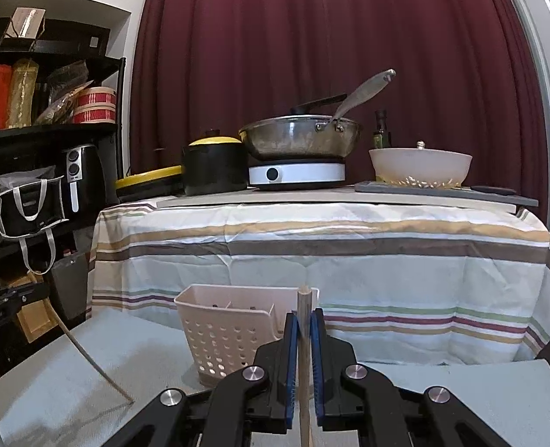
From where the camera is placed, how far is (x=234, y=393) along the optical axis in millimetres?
60

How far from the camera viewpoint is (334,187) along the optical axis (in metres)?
0.659

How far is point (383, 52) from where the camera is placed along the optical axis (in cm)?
78.8

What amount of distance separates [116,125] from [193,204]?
75.8 centimetres

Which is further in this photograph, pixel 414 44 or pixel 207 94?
pixel 207 94

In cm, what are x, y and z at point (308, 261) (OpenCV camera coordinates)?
(6.0, 6.8, 47.1)

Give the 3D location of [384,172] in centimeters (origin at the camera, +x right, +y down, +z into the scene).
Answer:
(22.5, -11.1, 51.4)

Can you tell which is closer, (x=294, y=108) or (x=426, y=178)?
(x=426, y=178)

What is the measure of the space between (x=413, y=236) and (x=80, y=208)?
3.673 feet

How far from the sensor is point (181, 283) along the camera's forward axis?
61.4cm

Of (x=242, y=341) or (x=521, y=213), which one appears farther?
(x=521, y=213)

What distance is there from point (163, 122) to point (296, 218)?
1.006 metres

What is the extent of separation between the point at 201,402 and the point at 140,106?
140.8 centimetres

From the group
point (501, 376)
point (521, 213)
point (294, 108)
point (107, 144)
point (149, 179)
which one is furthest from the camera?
point (107, 144)

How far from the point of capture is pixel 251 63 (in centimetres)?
100.4

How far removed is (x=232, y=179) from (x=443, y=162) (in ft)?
1.845

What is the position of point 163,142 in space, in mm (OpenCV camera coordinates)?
(-540, -399, 1169)

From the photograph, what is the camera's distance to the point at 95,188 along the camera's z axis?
94.8cm

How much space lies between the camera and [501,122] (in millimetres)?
579

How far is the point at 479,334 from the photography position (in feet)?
1.120

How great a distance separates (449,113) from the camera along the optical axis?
744 mm

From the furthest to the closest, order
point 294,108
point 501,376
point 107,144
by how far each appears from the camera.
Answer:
point 107,144 → point 294,108 → point 501,376

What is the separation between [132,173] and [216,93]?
55.9cm
